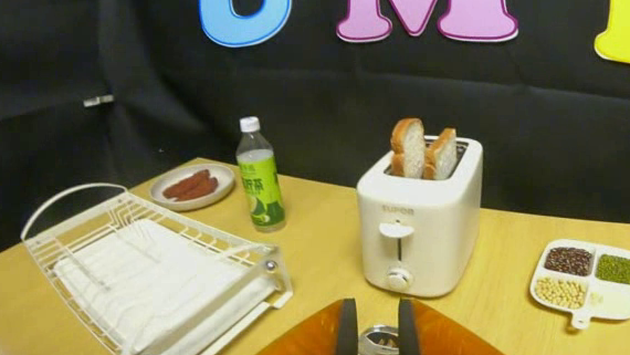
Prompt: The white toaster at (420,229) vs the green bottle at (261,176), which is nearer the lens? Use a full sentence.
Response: Of the two, the white toaster at (420,229) and the green bottle at (261,176), the one nearest the camera is the white toaster.

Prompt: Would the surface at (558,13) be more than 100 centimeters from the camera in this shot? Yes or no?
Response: no

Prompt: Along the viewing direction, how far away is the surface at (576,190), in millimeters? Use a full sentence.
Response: The distance from the camera to the surface at (576,190) is 576 millimeters.

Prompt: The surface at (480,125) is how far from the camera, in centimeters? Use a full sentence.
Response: From where the picture was taken, the surface at (480,125) is about 61.5 centimeters away.

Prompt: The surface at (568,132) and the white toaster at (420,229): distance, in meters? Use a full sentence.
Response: From the surface at (568,132) to the white toaster at (420,229) it is 0.425 meters.

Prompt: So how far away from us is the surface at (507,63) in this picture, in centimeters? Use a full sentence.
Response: The distance from the camera to the surface at (507,63) is 53.9 centimeters.

